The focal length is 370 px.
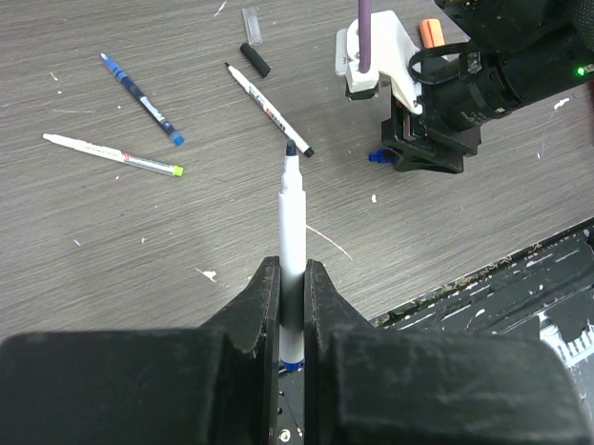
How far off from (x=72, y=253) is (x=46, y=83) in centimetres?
16.9

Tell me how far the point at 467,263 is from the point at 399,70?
0.789 ft

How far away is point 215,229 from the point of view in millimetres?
363

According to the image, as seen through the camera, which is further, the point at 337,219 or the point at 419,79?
the point at 337,219

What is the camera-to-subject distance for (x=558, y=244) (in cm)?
44.6

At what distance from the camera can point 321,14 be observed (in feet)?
1.435

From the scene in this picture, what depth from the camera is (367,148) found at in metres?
0.416

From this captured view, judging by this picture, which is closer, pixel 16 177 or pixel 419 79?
pixel 419 79

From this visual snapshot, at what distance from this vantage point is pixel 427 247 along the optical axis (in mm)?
408

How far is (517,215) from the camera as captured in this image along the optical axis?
442mm

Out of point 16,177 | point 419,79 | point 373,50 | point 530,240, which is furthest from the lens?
point 530,240

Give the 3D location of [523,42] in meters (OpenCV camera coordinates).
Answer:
(0.136, -0.108, 0.223)

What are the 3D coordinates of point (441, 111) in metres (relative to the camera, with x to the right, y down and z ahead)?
(0.116, -0.089, 0.299)

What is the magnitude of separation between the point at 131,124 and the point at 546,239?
485 millimetres

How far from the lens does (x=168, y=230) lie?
0.353 meters

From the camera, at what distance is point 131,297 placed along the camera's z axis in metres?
0.335

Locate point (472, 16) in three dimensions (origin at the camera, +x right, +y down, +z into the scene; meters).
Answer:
(0.101, -0.119, 0.214)

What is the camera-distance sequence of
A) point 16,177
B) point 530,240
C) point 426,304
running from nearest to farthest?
point 16,177
point 426,304
point 530,240

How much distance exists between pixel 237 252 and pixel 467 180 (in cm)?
27.8

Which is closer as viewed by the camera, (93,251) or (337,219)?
(93,251)

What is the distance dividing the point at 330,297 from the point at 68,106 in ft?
1.203

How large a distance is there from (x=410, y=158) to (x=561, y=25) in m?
0.166

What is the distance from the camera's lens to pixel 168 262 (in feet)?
1.140
